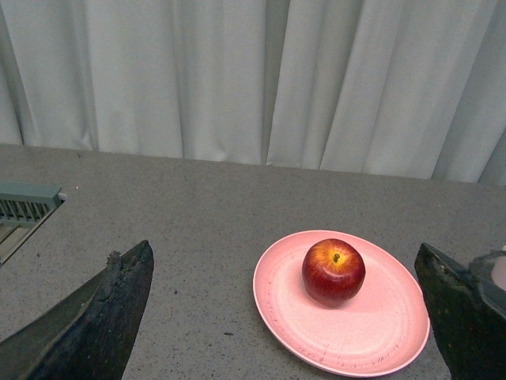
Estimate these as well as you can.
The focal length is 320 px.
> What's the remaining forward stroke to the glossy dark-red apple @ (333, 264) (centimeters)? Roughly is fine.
21
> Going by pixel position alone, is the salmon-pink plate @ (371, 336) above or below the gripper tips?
below
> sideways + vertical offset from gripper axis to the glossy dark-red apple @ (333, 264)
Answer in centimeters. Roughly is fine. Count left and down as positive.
-9, 20
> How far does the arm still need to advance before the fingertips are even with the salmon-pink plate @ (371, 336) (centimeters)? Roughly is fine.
16
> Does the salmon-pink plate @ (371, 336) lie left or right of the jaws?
right
